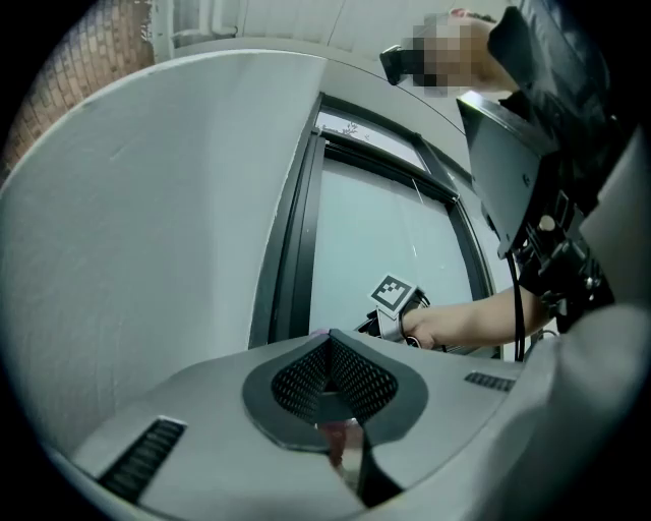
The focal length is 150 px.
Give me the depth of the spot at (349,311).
Roughly 14.8 inches from the viewpoint.
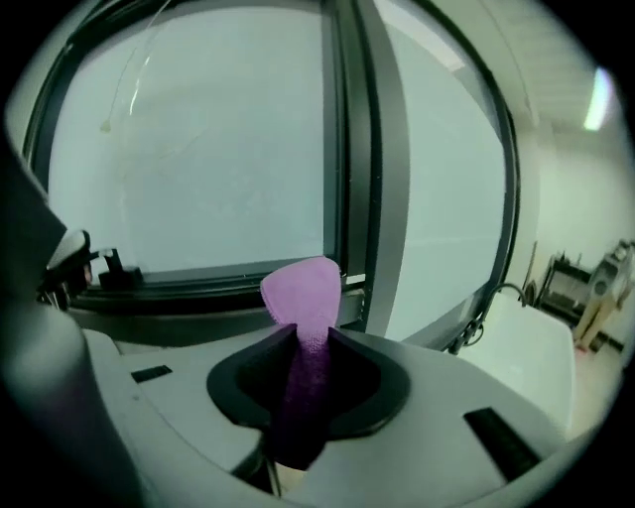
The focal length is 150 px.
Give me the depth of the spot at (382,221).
Roughly 7.9 inches from the viewpoint.
